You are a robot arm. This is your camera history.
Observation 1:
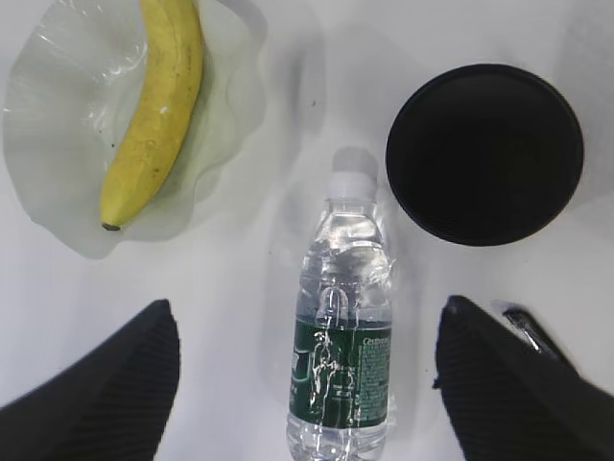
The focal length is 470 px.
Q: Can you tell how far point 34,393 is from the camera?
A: 0.077 m
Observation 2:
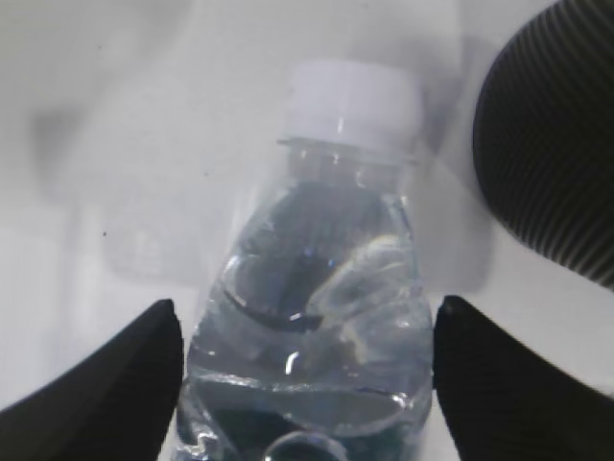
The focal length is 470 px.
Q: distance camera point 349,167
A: 0.140 m
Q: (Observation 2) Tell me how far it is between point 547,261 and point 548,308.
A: 0.014 m
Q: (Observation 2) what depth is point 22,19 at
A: 0.144 m
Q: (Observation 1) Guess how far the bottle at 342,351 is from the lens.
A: 0.270 m
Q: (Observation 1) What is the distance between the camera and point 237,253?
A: 0.365 m
